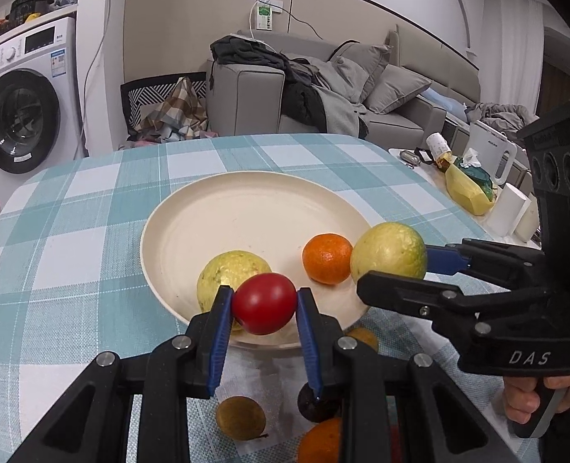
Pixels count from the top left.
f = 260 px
pixel (264, 403) distance from viewpoint	12.6 cm.
extra depth of pixel (170, 53) over pixel (282, 171)	76.8 cm.
direct distance pixel (315, 94)–pixel (264, 403)	105.4 cm.
